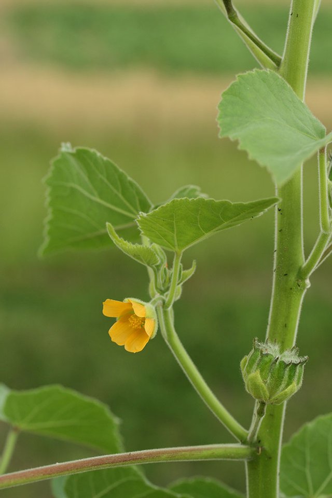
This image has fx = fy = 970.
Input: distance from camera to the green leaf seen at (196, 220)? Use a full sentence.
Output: The range from the camera to the green leaf seen at (196, 220) is 298 mm.
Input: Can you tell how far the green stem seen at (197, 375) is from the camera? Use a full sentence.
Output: Along the camera's viewing axis, the green stem seen at (197, 375) is 319 mm out.
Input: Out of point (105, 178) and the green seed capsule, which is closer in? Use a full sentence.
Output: Comparing how far point (105, 178) and the green seed capsule are from the camera, the nearer is the green seed capsule.
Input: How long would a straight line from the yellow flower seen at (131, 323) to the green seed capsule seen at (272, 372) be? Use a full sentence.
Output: The distance of the yellow flower seen at (131, 323) from the green seed capsule seen at (272, 372) is about 55 mm.
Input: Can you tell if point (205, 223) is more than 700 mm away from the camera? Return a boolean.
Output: False
